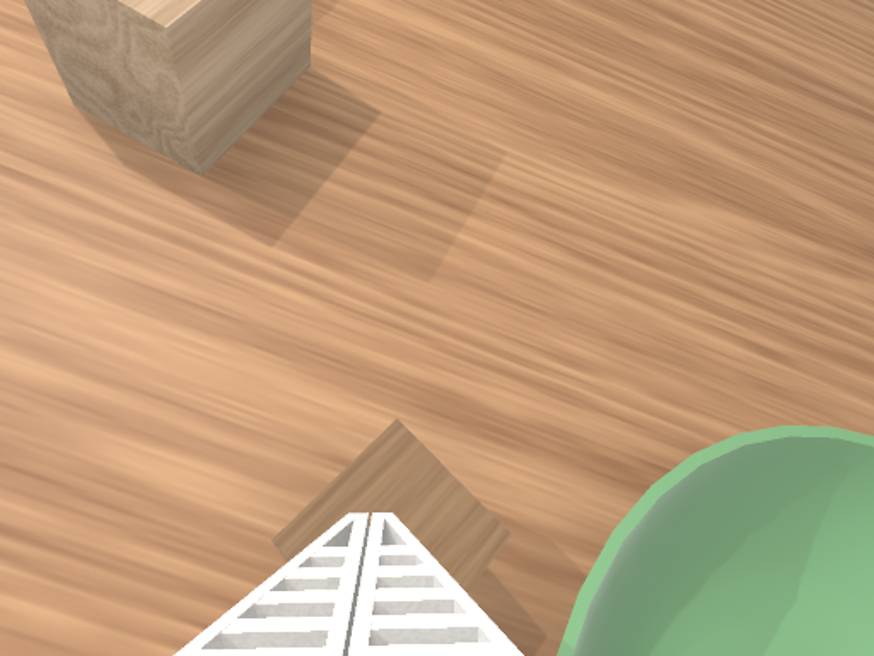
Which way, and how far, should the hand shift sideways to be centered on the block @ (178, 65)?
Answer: left: 0.055 metres
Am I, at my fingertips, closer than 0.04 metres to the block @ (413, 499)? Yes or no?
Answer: yes
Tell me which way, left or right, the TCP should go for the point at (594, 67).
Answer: right
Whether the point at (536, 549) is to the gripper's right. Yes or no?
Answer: yes
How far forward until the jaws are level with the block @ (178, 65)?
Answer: about 0.075 metres
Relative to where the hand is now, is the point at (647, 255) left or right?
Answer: right
